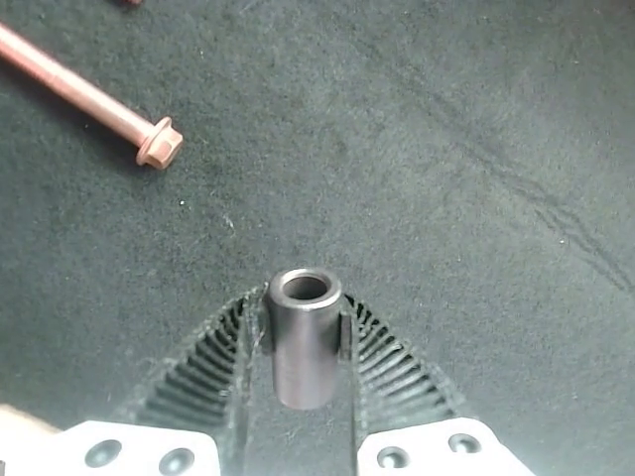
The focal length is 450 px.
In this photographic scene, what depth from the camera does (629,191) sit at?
0.967ft

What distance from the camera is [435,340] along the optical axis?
0.23 metres

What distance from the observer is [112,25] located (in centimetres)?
17.4

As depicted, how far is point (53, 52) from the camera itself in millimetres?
167

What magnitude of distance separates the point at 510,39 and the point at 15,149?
0.25m

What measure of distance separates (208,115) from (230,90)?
15mm

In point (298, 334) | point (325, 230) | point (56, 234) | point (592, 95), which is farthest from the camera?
point (592, 95)

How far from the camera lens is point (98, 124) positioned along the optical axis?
0.567 ft

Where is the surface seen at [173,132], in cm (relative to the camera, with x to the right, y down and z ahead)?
(-5.3, -3.8, 17.2)

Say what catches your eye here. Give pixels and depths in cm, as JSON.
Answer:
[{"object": "sleeve", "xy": [303, 342], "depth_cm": 11.8}, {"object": "flanged bolt", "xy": [94, 105], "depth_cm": 16.6}]

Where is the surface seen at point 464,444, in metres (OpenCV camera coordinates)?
(0.027, 0.037, 0.079)

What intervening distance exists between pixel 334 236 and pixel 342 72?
0.08m

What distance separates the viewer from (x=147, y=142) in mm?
166

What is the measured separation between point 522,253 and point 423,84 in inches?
4.37

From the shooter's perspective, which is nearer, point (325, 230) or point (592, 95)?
point (325, 230)

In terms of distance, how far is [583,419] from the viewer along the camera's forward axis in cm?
27.9

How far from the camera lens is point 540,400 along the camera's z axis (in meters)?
0.26

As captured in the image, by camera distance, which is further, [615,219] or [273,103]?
[615,219]
